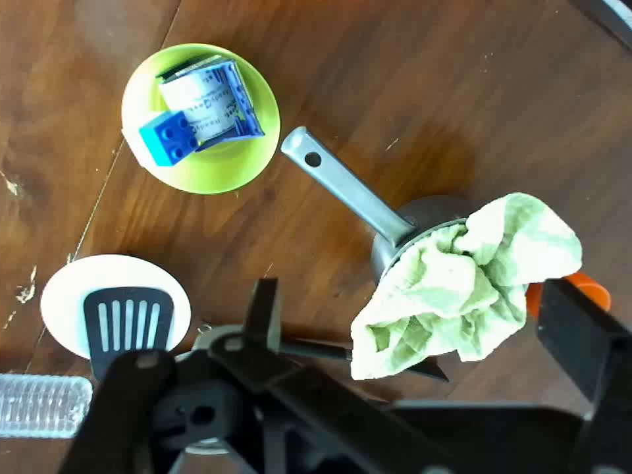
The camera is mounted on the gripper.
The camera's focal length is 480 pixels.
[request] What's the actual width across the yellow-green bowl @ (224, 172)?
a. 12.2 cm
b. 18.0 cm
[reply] a. 12.2 cm
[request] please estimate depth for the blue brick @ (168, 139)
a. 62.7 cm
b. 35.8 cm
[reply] b. 35.8 cm
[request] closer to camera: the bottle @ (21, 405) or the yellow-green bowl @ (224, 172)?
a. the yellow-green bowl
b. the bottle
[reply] a. the yellow-green bowl
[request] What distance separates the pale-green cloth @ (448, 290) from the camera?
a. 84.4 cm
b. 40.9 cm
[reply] b. 40.9 cm
